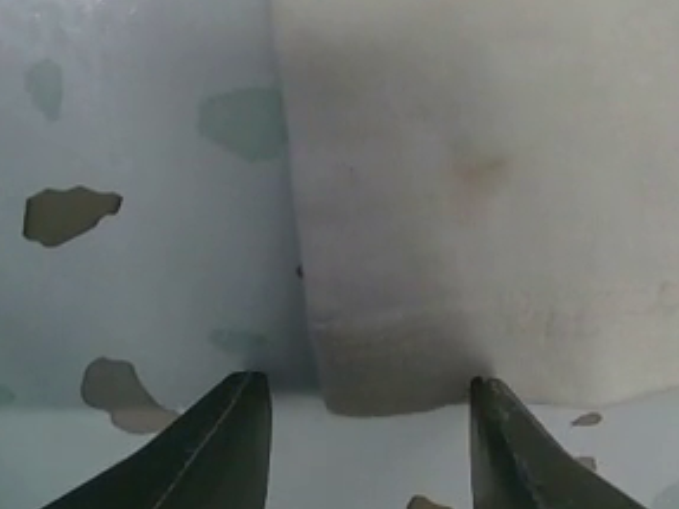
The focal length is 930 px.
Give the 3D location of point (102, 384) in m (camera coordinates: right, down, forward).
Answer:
(-0.038, 0.021, 0.153)

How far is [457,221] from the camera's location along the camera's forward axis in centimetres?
13.5

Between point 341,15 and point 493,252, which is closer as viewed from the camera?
point 341,15

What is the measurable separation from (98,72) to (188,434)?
4.8 cm

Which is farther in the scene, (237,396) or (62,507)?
(237,396)

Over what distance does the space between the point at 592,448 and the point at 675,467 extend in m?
0.017

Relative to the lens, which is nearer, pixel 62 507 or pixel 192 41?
pixel 62 507

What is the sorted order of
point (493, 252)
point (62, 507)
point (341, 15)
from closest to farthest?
1. point (62, 507)
2. point (341, 15)
3. point (493, 252)

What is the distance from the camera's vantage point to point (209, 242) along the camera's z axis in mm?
138

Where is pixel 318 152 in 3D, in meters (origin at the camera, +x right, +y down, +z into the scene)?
(-0.003, -0.014, 0.129)

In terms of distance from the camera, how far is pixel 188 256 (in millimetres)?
139

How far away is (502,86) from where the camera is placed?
0.404 ft

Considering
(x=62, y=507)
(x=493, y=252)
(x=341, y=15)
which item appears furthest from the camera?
(x=493, y=252)

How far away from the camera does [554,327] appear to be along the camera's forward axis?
14.6cm

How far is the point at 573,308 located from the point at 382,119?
0.045m

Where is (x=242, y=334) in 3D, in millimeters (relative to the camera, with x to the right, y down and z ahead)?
(-15, 13, 147)

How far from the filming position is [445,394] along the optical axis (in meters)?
0.154

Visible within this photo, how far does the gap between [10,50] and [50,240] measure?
0.029 m

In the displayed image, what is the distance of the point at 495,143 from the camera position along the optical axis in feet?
0.419

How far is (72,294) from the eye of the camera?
143 mm

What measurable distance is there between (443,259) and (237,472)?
0.044 metres

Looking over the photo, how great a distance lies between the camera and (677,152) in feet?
0.420
